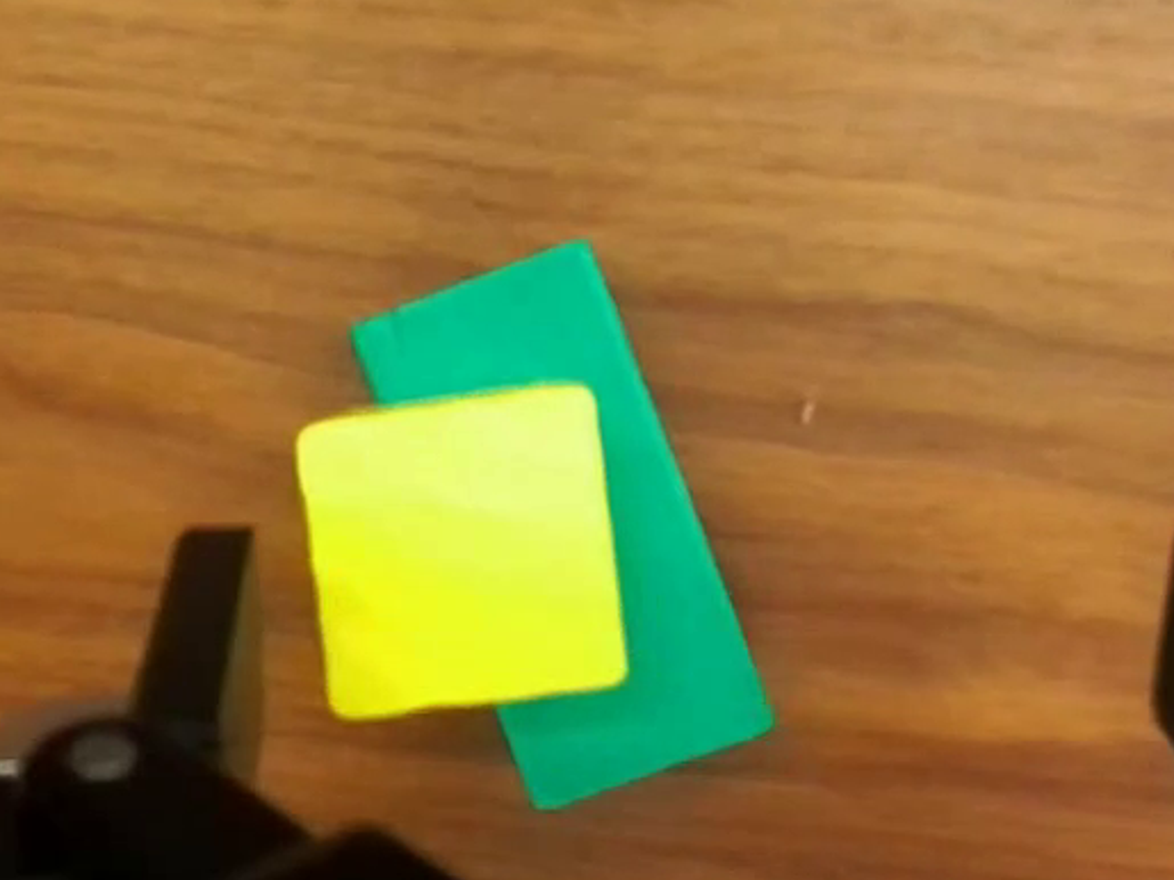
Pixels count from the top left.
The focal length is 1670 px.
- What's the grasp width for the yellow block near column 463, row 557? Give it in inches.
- ~1.2 inches.
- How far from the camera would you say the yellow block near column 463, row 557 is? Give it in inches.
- ~6.7 inches.
